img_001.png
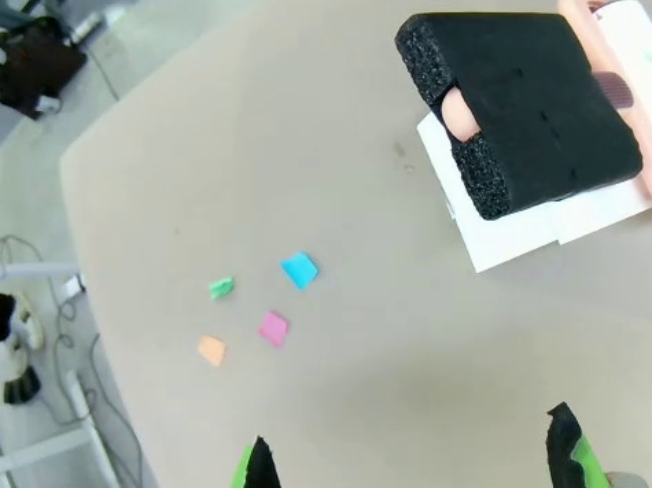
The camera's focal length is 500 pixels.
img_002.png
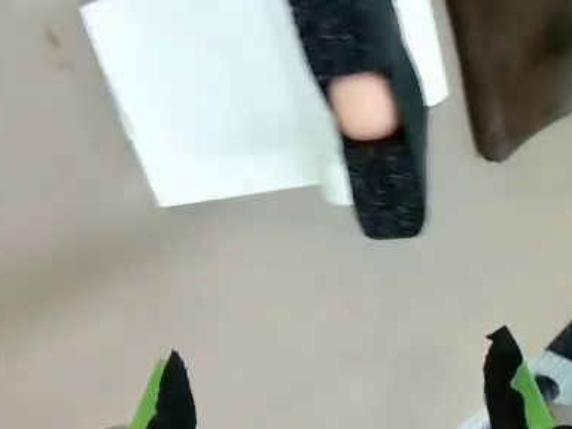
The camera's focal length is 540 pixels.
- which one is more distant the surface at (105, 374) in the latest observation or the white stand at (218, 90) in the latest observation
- The surface at (105, 374) in the latest observation.
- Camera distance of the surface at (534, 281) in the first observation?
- 284 millimetres.
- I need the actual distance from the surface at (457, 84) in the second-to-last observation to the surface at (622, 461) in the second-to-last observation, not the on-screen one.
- 259 millimetres.
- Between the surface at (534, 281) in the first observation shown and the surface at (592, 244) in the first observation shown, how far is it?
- 43 millimetres.
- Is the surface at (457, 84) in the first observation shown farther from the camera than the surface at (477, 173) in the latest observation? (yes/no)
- No.
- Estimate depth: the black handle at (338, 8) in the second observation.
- 118 millimetres.
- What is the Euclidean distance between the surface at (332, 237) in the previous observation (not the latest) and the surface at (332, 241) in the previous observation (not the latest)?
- 3 millimetres.
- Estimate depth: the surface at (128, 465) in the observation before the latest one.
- 1679 millimetres.
